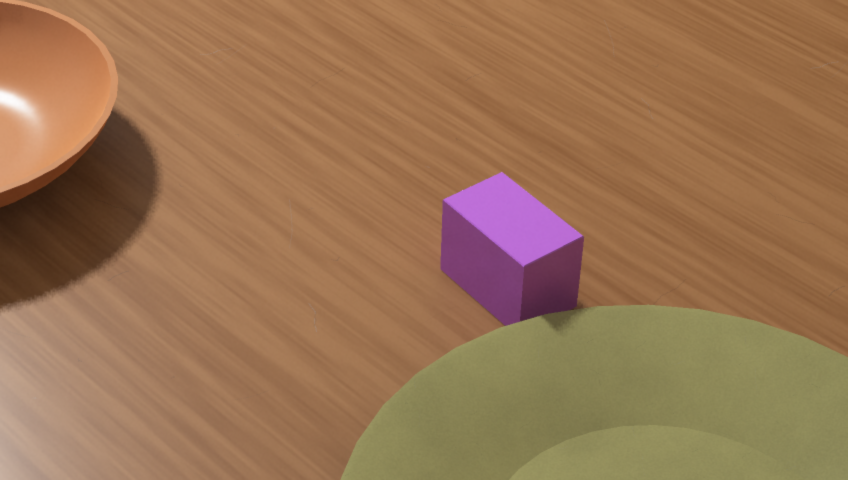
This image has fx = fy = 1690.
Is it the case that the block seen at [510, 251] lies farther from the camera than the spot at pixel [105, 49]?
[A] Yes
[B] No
B
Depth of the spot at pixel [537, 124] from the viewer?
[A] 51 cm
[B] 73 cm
B
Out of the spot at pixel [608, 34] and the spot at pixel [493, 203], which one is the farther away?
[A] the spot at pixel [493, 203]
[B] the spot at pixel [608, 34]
B
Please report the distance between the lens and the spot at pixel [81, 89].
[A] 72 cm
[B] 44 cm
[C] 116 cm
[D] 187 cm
A
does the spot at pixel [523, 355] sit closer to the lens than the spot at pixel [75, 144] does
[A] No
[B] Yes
B
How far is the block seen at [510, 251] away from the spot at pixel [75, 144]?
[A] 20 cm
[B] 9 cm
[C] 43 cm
A
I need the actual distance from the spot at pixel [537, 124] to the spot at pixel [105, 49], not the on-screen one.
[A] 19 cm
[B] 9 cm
A
